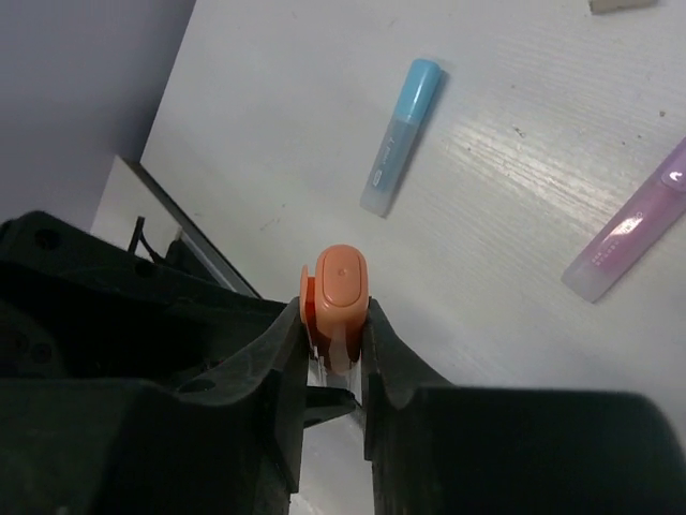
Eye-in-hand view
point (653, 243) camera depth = 9.1 in.
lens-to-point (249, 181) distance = 17.0 in.
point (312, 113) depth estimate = 15.1 in.
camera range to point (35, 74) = 18.7 in.
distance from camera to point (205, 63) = 19.0 in.
